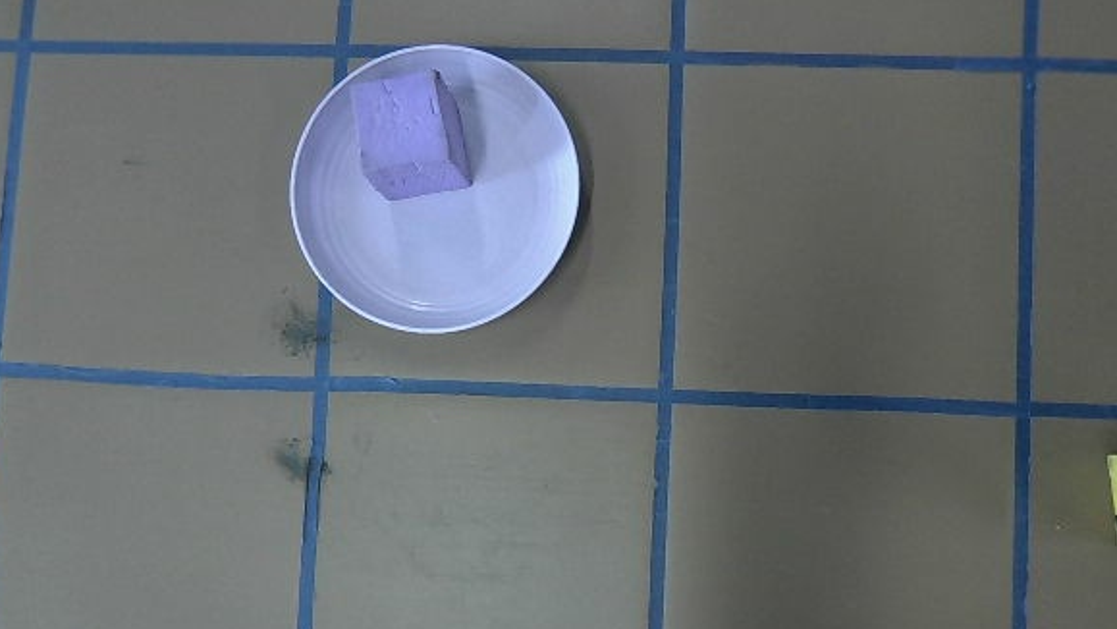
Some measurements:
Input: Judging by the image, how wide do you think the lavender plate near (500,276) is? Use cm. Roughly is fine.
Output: About 20 centimetres.
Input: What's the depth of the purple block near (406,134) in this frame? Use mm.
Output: About 570 millimetres.
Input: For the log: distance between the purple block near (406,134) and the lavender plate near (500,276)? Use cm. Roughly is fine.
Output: About 11 centimetres.
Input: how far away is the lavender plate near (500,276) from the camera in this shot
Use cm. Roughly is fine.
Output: About 62 centimetres.
